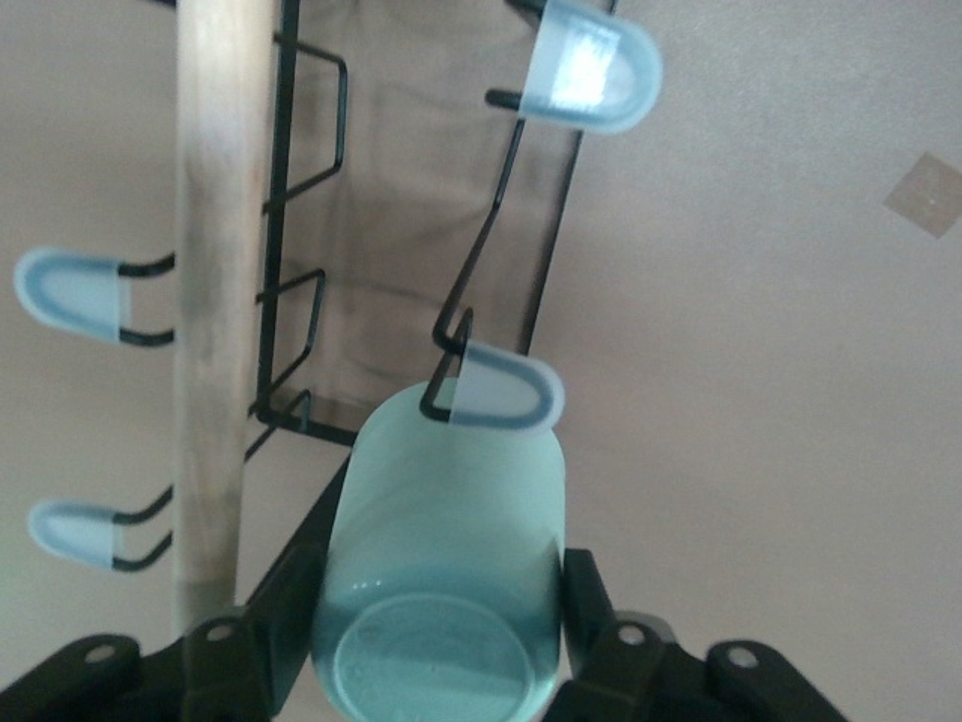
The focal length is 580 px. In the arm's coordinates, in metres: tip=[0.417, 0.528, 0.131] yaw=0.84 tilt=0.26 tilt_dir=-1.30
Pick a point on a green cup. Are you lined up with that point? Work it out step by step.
Green cup: at (439, 560)
Going straight down, the gripper lands at: (446, 575)
Offset right in the image ~ 0.005 m
Offset up in the image ~ 0.029 m
Image right, in the arm's axes = (cos(yaw), sin(yaw)) = (cos(0.84), sin(0.84)) = (0.667, 0.745)
Image up, in the arm's axes = (-sin(yaw), cos(yaw)) = (-0.745, 0.667)
Move = offset right * image right + offset up * image up = 0.005 * (0.667, 0.745) + 0.029 * (-0.745, 0.667) = (-0.018, 0.023) m
Goal = tip + move = (0.417, 0.528) + (-0.018, 0.023) = (0.399, 0.551) m
Length of the move = sqrt((-0.018)**2 + 0.023**2) = 0.029 m
Lined up (within 0.02 m)? 0.029 >= 0.02, so no
